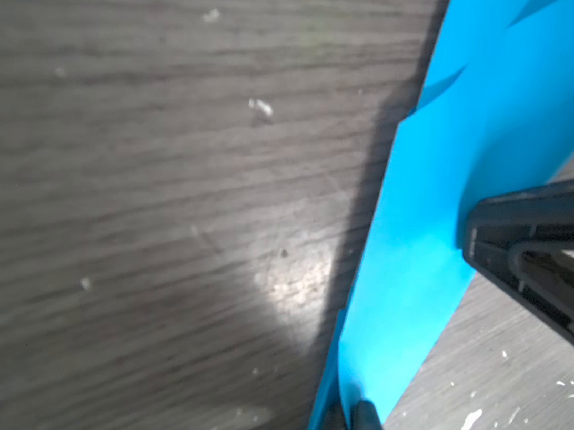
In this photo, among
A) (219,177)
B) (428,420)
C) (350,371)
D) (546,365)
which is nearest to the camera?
(219,177)

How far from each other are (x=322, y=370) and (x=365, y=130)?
2.22 inches

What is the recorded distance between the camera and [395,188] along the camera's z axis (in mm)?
79

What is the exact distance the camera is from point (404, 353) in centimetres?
9.6

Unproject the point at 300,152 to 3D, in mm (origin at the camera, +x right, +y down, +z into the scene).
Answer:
(3, -12, 71)

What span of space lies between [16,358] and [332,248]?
0.06 m

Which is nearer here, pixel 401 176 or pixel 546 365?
pixel 401 176

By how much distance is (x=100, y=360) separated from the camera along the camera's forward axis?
68mm

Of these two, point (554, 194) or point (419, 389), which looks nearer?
point (554, 194)

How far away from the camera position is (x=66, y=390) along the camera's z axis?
0.07 metres

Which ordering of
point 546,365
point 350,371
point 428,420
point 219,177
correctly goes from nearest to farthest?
point 219,177, point 350,371, point 428,420, point 546,365

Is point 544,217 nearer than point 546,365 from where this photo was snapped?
Yes

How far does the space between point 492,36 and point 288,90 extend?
5.1cm

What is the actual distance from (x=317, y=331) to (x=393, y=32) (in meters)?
0.07

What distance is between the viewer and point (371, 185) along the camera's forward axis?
0.08 m

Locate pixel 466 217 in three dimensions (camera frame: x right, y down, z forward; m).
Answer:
(0.049, 0.001, 0.089)

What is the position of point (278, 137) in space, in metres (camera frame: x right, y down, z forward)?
(-0.001, -0.014, 0.068)

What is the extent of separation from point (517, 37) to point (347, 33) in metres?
0.04

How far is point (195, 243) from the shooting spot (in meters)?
0.07

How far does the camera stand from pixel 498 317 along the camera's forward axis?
113 millimetres

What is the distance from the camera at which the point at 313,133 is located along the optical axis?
0.07 metres

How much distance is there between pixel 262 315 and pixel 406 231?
39 mm

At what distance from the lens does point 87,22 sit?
0.180ft
